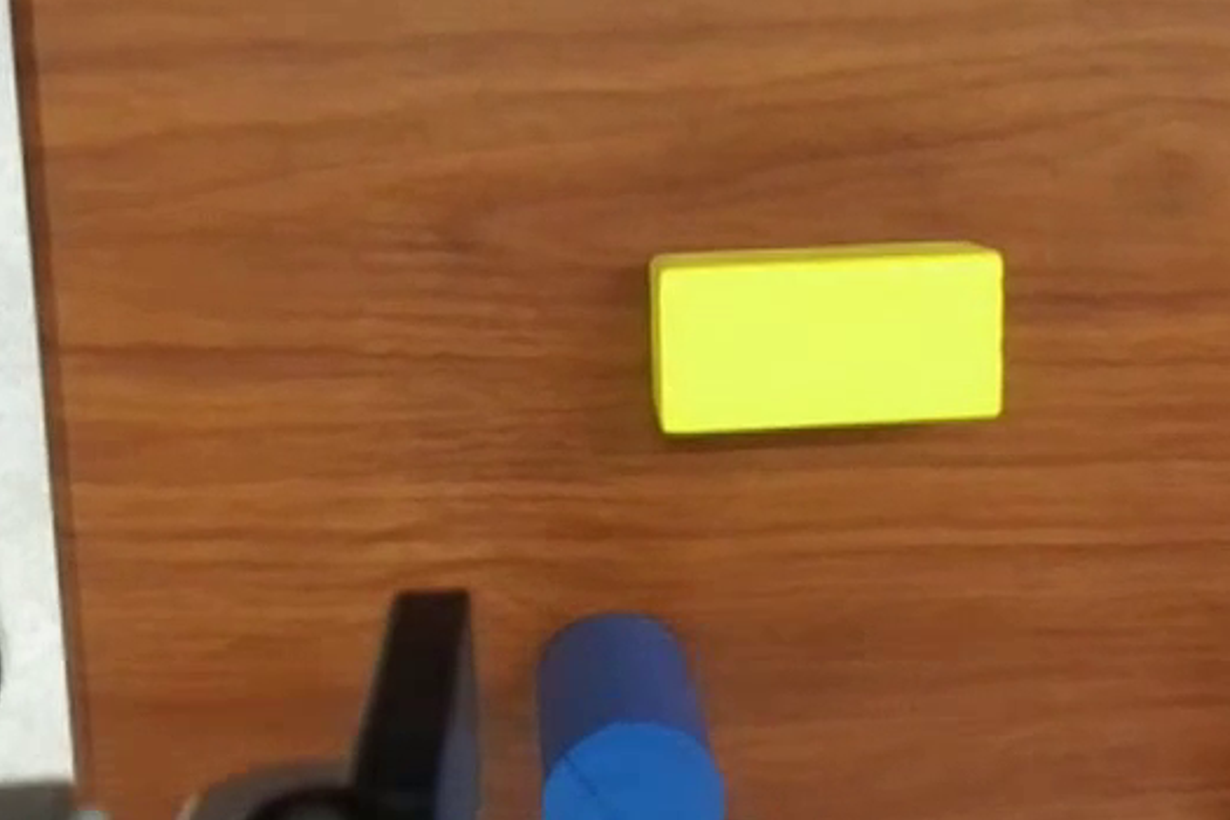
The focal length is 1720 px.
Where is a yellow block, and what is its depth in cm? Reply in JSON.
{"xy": [800, 333], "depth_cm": 30.3}
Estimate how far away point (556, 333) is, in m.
0.336
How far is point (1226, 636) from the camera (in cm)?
35.3
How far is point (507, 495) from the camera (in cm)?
34.2
